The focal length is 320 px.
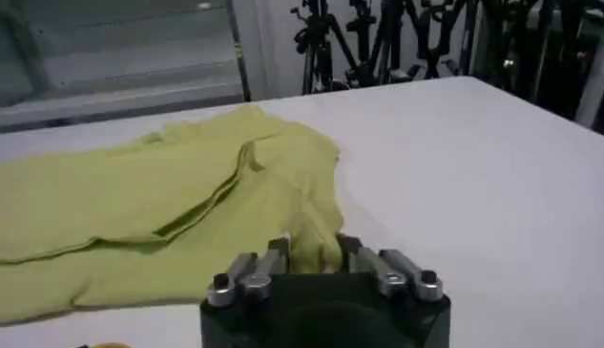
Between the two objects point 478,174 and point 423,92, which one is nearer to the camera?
point 478,174

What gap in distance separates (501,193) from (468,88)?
0.812 ft

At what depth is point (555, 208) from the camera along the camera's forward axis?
0.216m

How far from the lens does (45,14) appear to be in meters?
1.240

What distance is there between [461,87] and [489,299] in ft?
1.160

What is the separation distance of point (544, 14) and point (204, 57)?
1.207 m

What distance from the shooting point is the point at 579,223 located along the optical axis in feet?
0.663

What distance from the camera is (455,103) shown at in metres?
0.390

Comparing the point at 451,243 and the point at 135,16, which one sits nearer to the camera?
the point at 451,243

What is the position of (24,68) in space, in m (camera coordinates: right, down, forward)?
(-1.082, -0.410, 1.246)

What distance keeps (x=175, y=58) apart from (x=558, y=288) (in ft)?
4.540

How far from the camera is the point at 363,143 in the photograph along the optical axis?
1.077 feet

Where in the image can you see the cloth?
(142, 209)

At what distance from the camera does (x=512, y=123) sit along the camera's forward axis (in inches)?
12.96

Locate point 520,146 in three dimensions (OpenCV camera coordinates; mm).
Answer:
(204, -25, 290)

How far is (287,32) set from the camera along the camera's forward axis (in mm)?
1420

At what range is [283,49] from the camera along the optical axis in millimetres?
1453

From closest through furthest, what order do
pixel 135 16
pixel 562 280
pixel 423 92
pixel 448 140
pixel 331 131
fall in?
1. pixel 562 280
2. pixel 448 140
3. pixel 331 131
4. pixel 423 92
5. pixel 135 16
